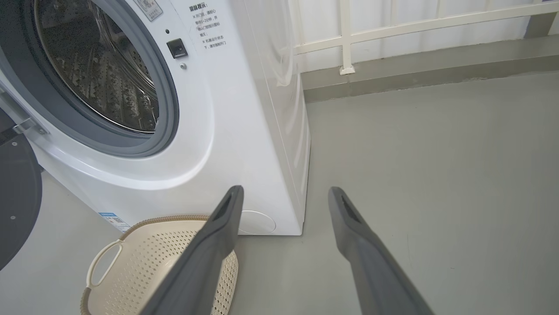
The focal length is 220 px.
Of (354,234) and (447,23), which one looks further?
(447,23)

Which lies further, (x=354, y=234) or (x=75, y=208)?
(x=75, y=208)

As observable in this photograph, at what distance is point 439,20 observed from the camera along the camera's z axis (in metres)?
0.837

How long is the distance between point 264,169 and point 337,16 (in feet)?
2.843

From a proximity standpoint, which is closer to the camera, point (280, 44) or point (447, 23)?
point (280, 44)

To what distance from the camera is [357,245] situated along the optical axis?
0.244 feet

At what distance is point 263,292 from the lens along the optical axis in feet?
1.481

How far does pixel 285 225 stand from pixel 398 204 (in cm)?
28.2

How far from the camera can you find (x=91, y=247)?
674mm

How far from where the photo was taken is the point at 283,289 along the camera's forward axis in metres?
0.447

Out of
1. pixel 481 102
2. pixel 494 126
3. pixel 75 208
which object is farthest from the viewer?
pixel 75 208

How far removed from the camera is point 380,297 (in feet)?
0.193

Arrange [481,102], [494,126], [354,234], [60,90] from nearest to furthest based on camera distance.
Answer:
[354,234]
[60,90]
[494,126]
[481,102]

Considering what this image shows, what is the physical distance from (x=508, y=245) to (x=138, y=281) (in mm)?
786

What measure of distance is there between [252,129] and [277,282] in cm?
34.0

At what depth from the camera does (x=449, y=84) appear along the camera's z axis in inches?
34.62

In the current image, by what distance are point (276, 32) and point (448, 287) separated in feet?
1.833

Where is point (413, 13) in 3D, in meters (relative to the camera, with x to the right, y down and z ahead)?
(0.550, -0.579, 0.864)

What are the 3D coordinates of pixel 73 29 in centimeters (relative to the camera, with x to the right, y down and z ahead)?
(-44.4, -27.4, 44.9)

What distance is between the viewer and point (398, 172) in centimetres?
60.3

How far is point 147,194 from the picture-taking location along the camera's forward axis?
0.490 meters

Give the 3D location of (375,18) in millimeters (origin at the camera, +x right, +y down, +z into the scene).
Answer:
(412, -580, 906)

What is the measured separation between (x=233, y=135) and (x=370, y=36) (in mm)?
903
